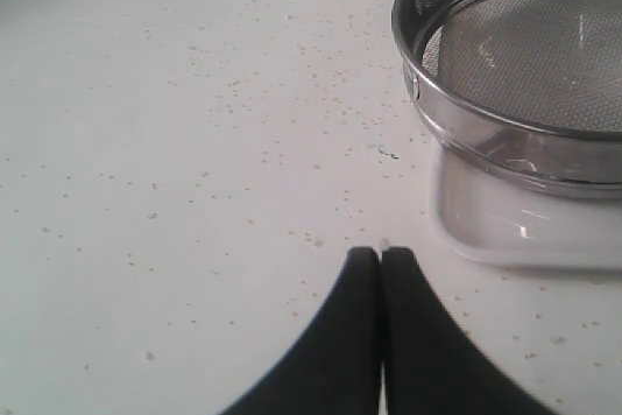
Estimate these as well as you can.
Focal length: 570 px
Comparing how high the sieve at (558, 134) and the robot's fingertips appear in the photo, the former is higher.
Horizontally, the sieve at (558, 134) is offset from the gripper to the right.
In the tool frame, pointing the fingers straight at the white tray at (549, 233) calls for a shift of 0.083 m to the right and 0.067 m down.
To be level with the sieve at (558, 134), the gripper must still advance 0.129 m.
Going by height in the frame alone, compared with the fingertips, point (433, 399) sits lower.
